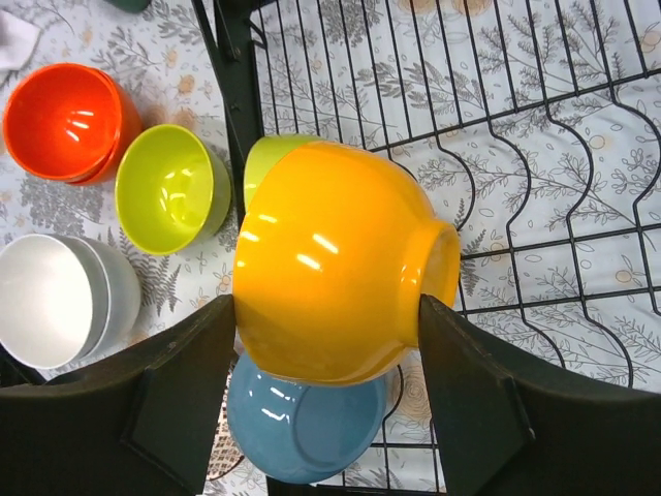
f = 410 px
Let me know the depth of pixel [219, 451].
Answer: The depth is 31.7 centimeters.
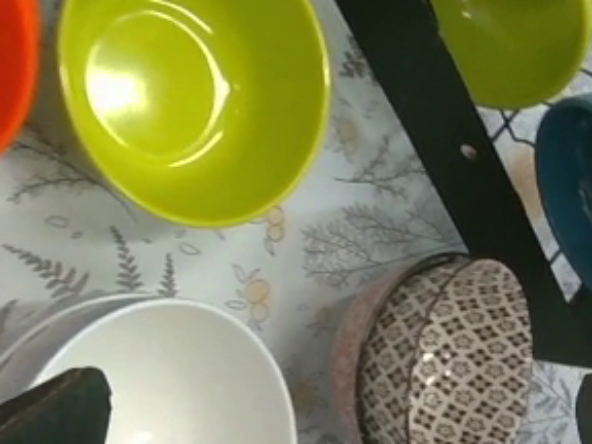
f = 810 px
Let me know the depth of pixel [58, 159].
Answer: The depth is 32.1 centimeters.
